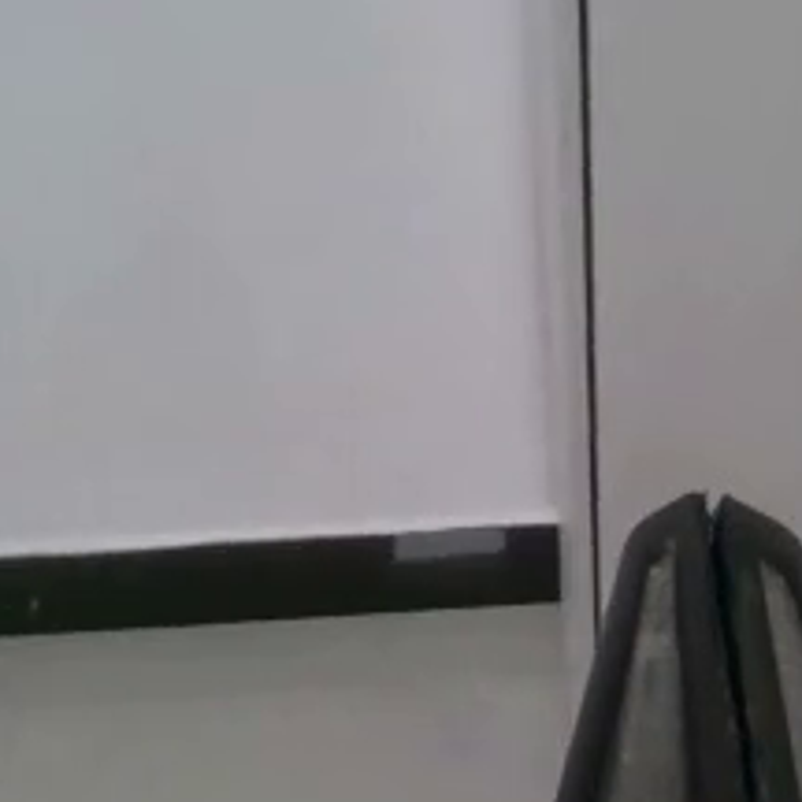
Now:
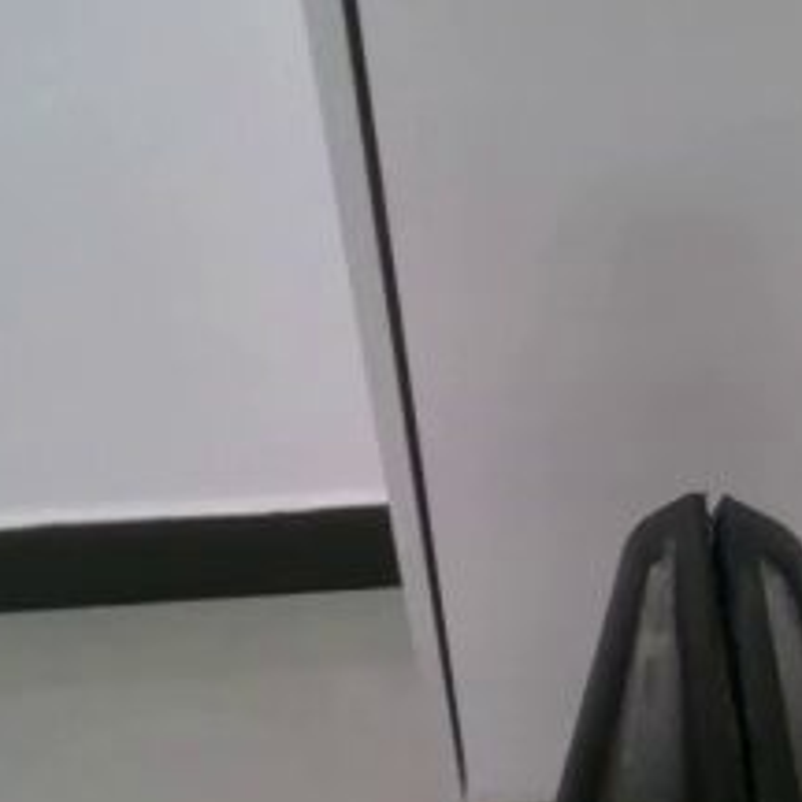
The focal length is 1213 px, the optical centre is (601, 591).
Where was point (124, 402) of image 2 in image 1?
[295, 437]
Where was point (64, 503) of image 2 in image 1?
[235, 525]
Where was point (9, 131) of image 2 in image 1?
[235, 213]
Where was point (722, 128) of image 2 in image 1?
out of view
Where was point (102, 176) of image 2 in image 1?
[302, 248]
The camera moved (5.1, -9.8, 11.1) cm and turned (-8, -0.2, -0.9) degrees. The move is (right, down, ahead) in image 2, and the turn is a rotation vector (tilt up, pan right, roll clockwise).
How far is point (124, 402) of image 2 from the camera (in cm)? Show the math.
In image 1: (295, 437)
Lens distortion: small
Without the rotation = (295, 437) rotated by (8, 0.2, 0.9) degrees = (295, 256)
Shift in x = 295 - 124 = 171 px
Pixels from centre = 295 - 601 = -306 px
Depth = (focal length * move right - pixels from centre * move ahead) / shift = (1213 * 5.1 - (-306) * 11.1) / 171 = (6186.3 - (-3396.6)) / 171 = 9582.9 / 171 = 56.0 cm
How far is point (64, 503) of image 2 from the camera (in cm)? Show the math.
In image 1: (235, 525)
Lens distortion: small
Without the rotation = (235, 525) rotated by (8, 0.2, 0.9) degrees = (236, 347)
Shift in x = 236 - 64 = 172 px
Pixels from centre = 236 - 601 = -365 px
Depth = (focal length * move right - pixels from centre * move ahead) / shift = (1213 * 5.1 - (-365) * 11.1) / 172 = (6186.3 - (-4051.5)) / 172 = 10237.8 / 172 = 59.5 cm
